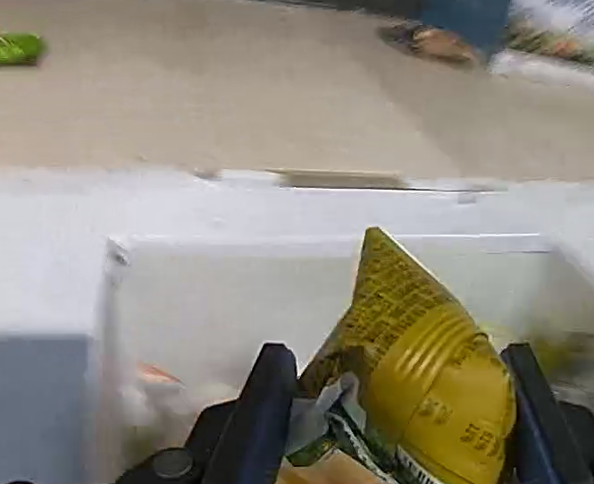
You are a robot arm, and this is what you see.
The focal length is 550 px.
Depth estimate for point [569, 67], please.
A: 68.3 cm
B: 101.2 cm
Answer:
A
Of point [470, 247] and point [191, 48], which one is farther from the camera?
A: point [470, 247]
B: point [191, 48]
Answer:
B
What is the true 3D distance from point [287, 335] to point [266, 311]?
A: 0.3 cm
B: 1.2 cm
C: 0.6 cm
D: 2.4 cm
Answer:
D
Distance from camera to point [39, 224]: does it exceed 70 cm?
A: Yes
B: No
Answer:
B
